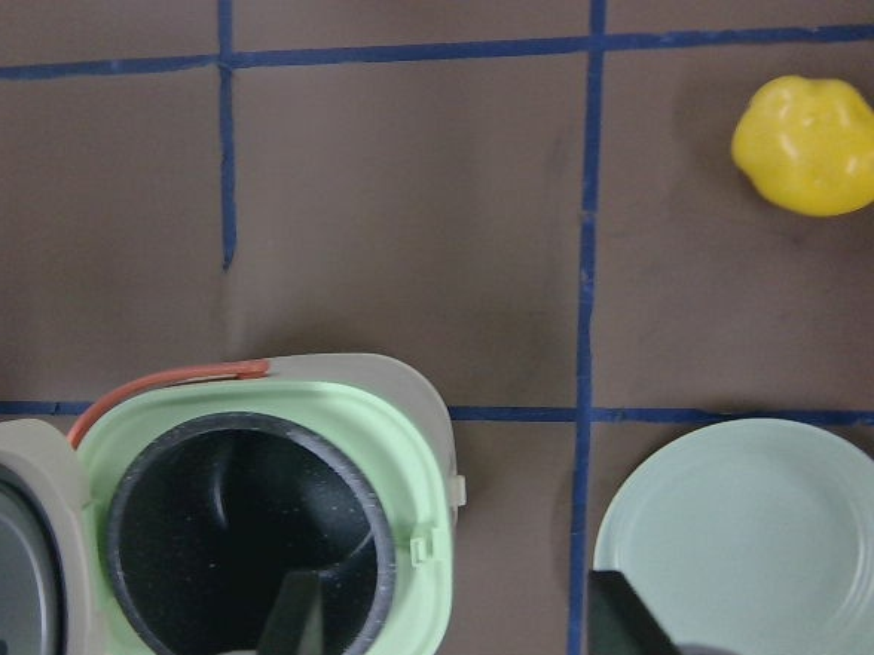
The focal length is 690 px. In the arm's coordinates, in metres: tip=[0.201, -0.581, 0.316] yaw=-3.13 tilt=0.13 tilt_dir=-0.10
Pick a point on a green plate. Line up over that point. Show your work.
Green plate: at (740, 530)
Spot straight below the gripper: (478, 404)
Error right in the image ≈ 0.174 m
Error up in the image ≈ -0.085 m
Image right, in the arm's axes = (cos(yaw), sin(yaw)) = (cos(-3.13), sin(-3.13)) = (-1.000, -0.012)
Image up, in the arm's axes = (-sin(yaw), cos(yaw)) = (0.012, -1.000)
Move = error right × image right + error up × image up = 0.174 × (-1.000, -0.012) + (-0.085) × (0.012, -1.000) = (-0.175, 0.083) m
Target = tip + move = (0.201, -0.581) + (-0.175, 0.083) = (0.026, -0.498) m
Length of the move = √((-0.175)² + 0.083²) = 0.194 m
Already lined up (within 0.02 m)? 0.194 ≥ 0.02, so no
